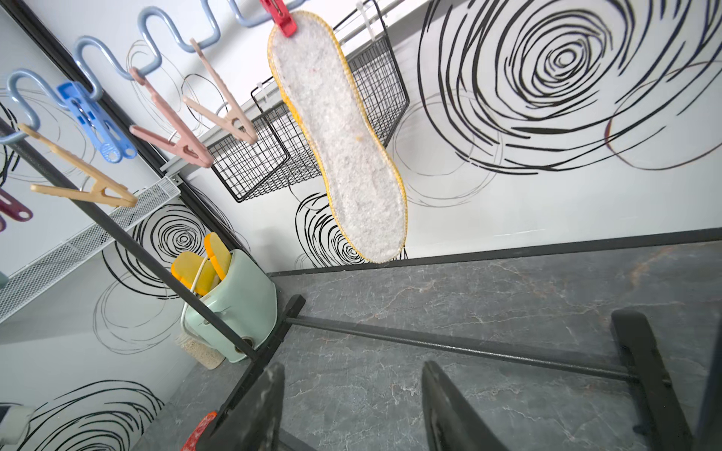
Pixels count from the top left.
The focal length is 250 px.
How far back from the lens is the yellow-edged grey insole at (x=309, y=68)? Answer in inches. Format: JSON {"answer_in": 8.3}
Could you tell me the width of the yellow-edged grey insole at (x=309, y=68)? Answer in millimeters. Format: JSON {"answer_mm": 57}
